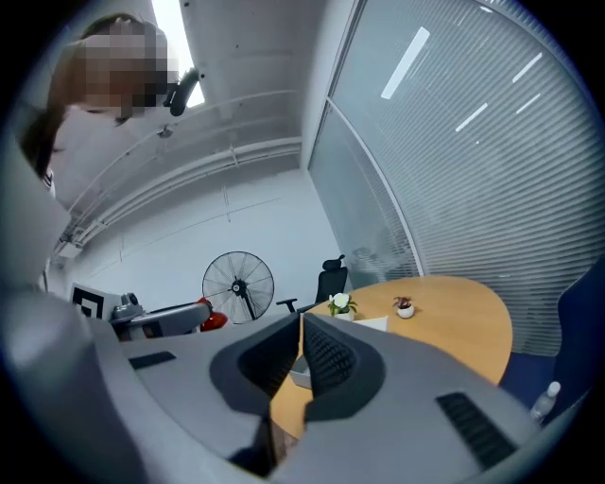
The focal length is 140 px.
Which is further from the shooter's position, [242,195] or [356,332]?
[242,195]

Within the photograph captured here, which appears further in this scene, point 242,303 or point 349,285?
point 349,285

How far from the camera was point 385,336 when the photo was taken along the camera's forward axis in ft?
0.218

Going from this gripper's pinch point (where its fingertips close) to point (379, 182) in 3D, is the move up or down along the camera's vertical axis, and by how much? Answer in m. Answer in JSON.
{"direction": "up", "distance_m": 0.468}

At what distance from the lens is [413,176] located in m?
0.637

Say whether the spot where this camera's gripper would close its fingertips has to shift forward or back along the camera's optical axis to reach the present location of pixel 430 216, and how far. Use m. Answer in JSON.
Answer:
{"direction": "forward", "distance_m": 0.512}

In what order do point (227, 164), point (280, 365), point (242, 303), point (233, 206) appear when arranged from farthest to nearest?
point (233, 206) → point (227, 164) → point (242, 303) → point (280, 365)

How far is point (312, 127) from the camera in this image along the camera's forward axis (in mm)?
1365

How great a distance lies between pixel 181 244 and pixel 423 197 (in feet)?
9.204

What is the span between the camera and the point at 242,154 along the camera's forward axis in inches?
66.63

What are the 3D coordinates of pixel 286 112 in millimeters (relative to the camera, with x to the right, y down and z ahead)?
(-298, -2043, 1786)

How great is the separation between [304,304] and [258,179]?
1.988 meters

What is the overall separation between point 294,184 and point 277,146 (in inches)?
24.33

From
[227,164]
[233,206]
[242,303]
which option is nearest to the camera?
[242,303]

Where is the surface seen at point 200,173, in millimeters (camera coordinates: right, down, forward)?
(-1447, -946, 1592)

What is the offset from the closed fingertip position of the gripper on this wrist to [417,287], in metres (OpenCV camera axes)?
(0.605, 0.194, 0.521)

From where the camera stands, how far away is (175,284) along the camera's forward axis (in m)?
1.653

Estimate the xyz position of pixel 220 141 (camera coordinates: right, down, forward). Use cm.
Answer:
(-136.3, -161.5, 180.1)

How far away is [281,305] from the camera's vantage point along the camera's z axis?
177.8 cm

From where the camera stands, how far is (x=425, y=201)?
2.031ft

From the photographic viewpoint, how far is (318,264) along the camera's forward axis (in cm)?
189.0

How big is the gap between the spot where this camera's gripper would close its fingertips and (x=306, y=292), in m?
1.825

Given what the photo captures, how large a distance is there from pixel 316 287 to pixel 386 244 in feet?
3.668

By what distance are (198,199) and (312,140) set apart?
1941mm

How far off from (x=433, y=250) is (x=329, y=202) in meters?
1.272

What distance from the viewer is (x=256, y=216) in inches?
76.98
